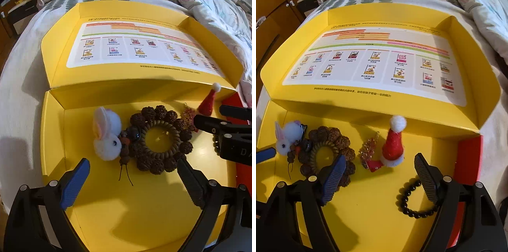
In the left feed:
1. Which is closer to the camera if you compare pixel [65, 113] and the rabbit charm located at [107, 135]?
Closer: the rabbit charm located at [107, 135]
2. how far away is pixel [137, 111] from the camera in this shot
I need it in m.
0.173 metres or so.
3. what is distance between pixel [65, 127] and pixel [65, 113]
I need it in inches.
About 0.8 inches apart.
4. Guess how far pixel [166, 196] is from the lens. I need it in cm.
About 14.2 centimetres from the camera.
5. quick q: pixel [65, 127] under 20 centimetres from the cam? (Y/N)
Y
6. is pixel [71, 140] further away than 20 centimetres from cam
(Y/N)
N
